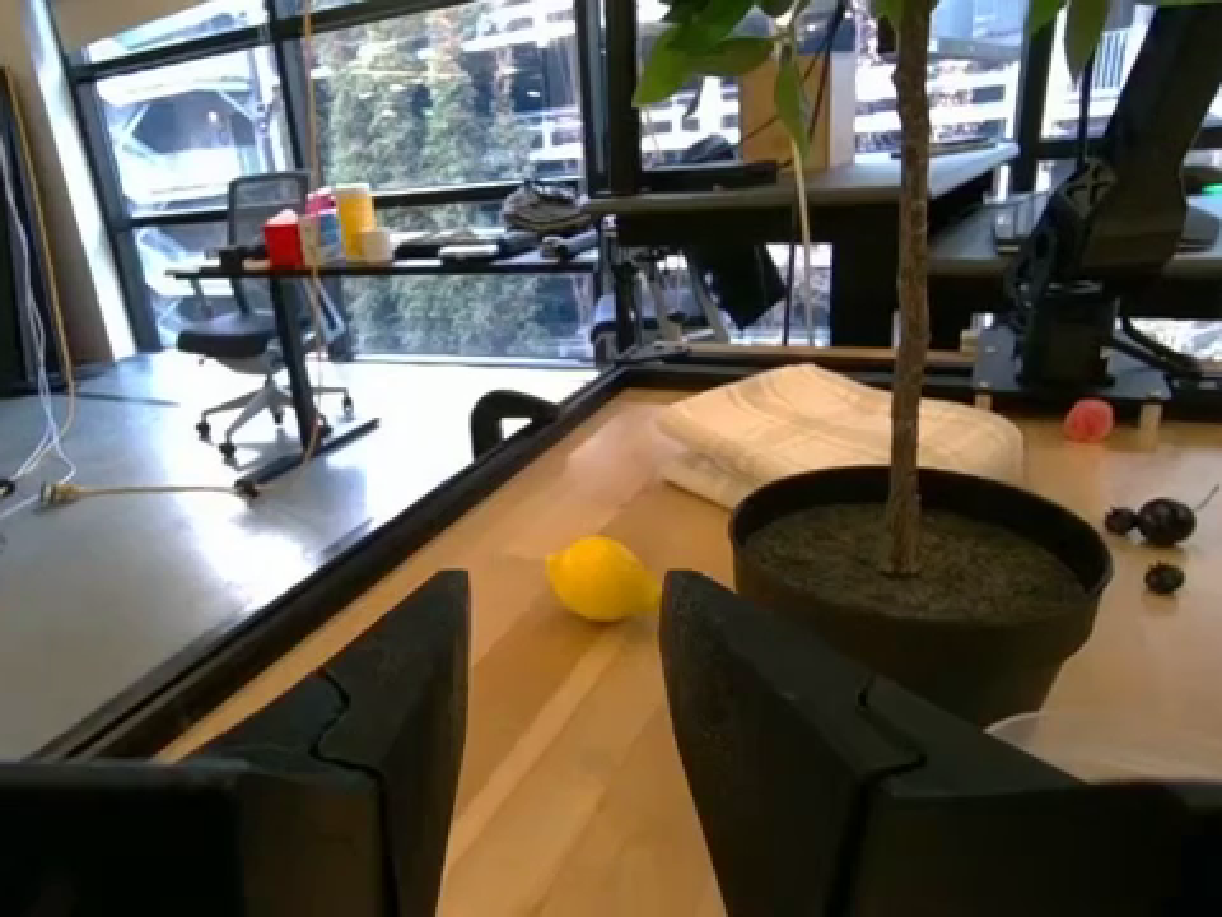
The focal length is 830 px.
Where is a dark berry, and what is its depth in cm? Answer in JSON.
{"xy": [1164, 576], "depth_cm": 40.5}
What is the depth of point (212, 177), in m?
3.875
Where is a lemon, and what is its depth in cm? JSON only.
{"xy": [604, 587], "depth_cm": 41.9}
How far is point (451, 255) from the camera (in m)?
2.202
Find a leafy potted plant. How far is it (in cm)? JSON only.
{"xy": [955, 599], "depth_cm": 26.9}
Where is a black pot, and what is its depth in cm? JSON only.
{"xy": [978, 663], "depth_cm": 24.4}
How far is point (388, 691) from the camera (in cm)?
7.0
